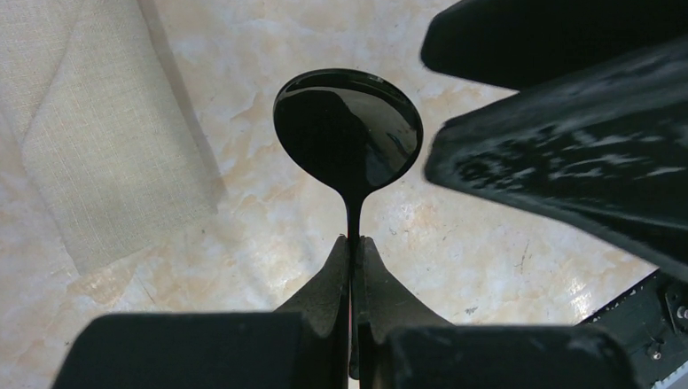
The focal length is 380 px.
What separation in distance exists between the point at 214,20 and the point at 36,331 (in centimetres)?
22.9

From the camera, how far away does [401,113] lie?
9.6 cm

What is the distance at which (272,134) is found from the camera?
0.271 m

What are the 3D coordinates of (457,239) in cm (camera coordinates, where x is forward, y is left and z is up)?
(32.0, -9.6, -3.8)

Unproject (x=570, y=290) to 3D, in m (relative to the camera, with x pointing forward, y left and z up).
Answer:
(0.360, -0.219, -0.093)

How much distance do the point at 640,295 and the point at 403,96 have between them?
43.3 cm

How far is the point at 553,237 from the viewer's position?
0.348 m

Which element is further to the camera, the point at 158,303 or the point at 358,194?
the point at 158,303

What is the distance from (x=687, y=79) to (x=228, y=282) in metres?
0.271

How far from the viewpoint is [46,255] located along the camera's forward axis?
24.2cm

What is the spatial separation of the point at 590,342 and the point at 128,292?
0.284 metres

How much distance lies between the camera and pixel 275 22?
264 mm

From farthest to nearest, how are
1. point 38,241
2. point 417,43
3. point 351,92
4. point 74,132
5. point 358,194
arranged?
point 417,43 → point 38,241 → point 74,132 → point 358,194 → point 351,92

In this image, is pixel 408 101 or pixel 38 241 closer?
pixel 408 101

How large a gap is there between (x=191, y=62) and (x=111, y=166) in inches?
3.29

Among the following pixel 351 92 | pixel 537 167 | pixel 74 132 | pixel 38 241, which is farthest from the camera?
pixel 38 241

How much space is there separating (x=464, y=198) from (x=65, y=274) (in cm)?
29.1

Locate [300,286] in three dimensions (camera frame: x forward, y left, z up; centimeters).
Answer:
(28.8, 3.3, -6.9)

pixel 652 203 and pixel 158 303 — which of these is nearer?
pixel 652 203

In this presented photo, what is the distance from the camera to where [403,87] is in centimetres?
29.3

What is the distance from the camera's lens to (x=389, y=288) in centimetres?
9.4

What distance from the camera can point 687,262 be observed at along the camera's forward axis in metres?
0.065

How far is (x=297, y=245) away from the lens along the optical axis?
0.932ft
